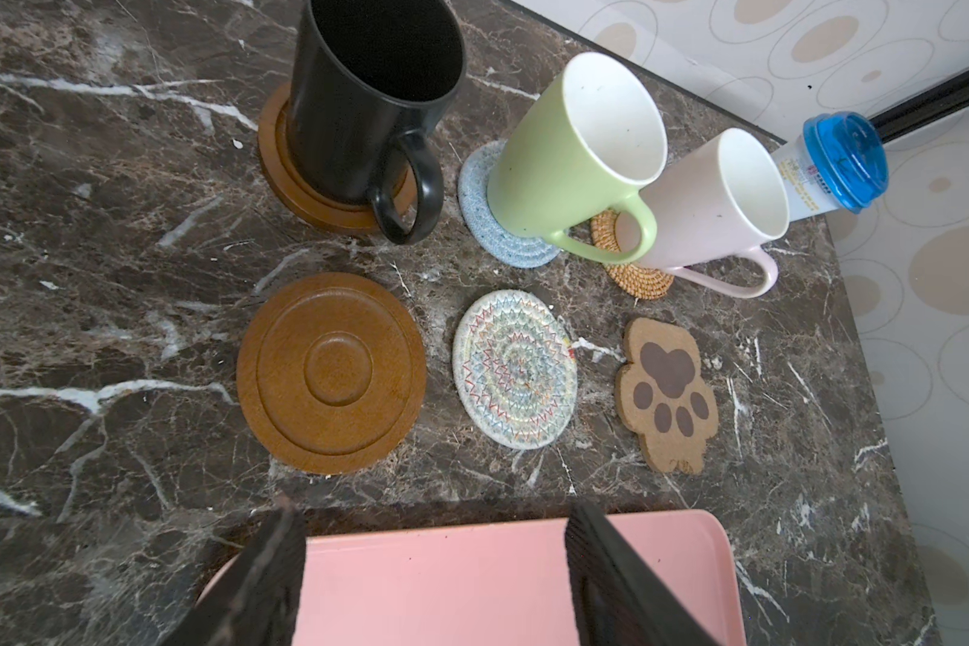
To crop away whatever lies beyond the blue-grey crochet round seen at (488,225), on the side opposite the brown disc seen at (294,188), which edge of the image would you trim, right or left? right
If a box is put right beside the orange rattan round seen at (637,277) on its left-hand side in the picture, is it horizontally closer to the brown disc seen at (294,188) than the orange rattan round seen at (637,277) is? yes
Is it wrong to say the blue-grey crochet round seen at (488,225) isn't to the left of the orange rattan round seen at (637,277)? yes
